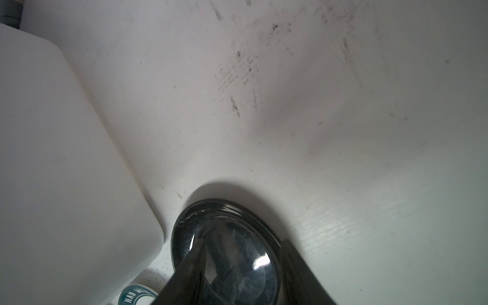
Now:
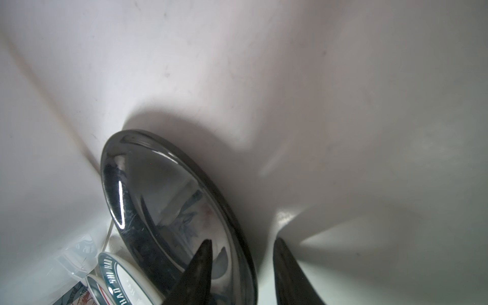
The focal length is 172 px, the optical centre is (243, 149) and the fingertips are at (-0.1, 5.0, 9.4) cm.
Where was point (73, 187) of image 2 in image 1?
[137, 224]
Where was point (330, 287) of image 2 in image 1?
out of view
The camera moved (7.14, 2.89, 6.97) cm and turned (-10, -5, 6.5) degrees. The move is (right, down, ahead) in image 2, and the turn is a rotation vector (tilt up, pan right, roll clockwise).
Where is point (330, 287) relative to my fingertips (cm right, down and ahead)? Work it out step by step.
Same point in image 1: out of view, so can't triangulate
Estimated depth ≈ 8.8 cm
Right of the camera ≈ 4.5 cm
Down from the camera ≈ 6.6 cm
From the fingertips = (right, down, depth) − fingertips = (4.5, 6.6, 8.8) − (-0.1, 5.0, 9.4) = (4.6, 1.6, -0.6) cm
If I closed now, would that point be between the fingertips? maybe
